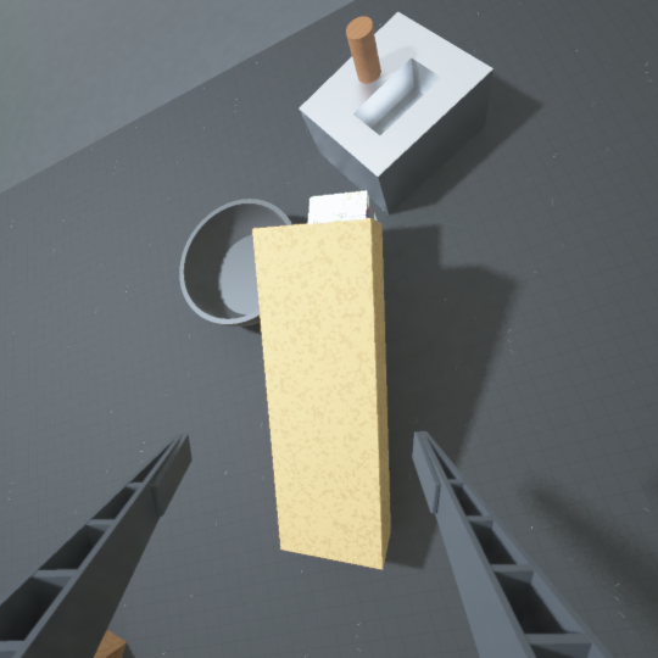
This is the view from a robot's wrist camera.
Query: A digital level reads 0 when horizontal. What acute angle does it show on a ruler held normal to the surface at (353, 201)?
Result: Approximately 90°
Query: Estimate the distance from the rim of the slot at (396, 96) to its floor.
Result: Approximately 1.2 inches
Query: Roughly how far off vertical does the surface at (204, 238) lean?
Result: Approximately 8°
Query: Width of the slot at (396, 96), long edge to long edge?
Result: Approximately 1.4 inches
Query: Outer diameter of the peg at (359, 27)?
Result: Approximately 0.8 inches
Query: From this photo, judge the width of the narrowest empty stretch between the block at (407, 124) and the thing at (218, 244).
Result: Approximately 2.9 inches
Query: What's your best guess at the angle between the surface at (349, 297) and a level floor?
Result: Approximately 23°
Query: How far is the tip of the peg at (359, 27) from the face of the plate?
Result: Approximately 1.6 inches
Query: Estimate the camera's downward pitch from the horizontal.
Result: Approximately 68°
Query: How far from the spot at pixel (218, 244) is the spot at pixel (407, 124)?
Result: Approximately 8.4 inches
